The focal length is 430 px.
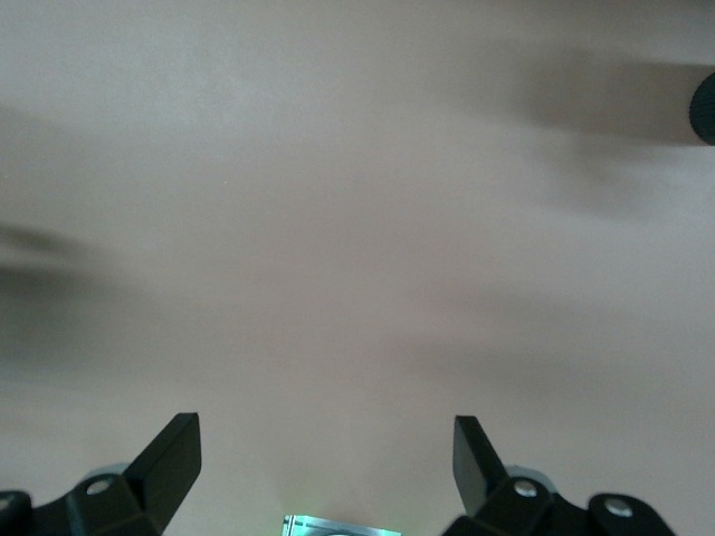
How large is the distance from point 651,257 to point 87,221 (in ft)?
2.595

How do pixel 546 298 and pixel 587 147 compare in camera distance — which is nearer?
pixel 587 147

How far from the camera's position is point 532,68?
0.543 metres

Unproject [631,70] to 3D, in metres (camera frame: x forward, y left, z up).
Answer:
(0.540, -0.343, 0.251)

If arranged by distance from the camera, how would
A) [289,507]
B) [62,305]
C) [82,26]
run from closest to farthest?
1. [82,26]
2. [62,305]
3. [289,507]

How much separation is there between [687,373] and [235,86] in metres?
0.758

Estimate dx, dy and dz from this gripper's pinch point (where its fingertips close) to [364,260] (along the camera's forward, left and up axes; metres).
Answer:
(0.443, -0.017, 0.072)

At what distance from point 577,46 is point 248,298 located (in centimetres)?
54.6

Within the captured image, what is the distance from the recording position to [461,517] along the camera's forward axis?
91 millimetres

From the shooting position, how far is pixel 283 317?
2.065 ft

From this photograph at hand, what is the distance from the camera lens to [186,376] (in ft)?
2.155

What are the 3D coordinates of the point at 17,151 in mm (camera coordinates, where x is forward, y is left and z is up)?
(587, 470, 162)

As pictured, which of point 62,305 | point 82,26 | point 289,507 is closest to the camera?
point 82,26

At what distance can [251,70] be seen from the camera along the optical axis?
55.4 centimetres

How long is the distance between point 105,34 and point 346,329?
0.504 meters

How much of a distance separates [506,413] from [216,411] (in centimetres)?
44.6

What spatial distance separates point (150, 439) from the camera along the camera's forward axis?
0.684 meters

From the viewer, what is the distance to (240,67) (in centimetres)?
55.4

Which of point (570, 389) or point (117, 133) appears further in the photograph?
point (570, 389)

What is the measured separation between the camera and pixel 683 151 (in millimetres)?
560

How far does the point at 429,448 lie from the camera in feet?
2.204

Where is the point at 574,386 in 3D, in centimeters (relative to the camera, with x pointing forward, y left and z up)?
(64.1, -32.0, -17.5)

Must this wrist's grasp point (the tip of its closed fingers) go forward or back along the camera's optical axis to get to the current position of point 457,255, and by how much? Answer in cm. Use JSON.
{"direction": "forward", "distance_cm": 43.7}

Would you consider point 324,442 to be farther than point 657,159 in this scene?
Yes

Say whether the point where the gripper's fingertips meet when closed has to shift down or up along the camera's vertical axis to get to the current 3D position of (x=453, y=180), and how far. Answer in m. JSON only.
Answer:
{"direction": "up", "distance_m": 0.179}

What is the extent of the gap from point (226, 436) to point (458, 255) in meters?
0.454

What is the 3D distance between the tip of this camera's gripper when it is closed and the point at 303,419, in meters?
0.537
